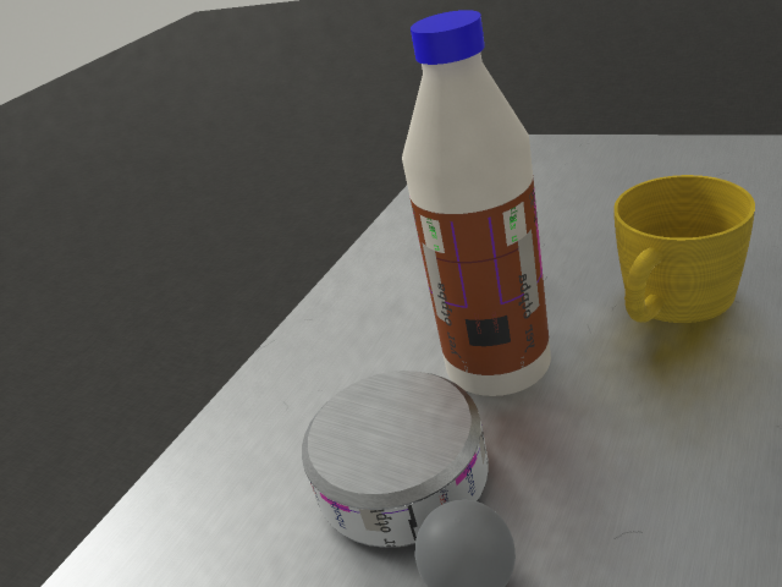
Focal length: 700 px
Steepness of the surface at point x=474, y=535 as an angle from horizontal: 25°
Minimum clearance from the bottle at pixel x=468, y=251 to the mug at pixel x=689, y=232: 4.0 centimetres
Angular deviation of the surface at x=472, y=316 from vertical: 0°
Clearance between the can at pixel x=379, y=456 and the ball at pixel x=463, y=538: 0.4 centimetres
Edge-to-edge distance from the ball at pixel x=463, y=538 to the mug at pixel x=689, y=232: 14.0 centimetres
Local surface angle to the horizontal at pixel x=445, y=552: 37°
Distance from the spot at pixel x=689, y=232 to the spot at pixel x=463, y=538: 25.8 centimetres
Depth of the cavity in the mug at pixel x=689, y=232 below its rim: 5.5 centimetres
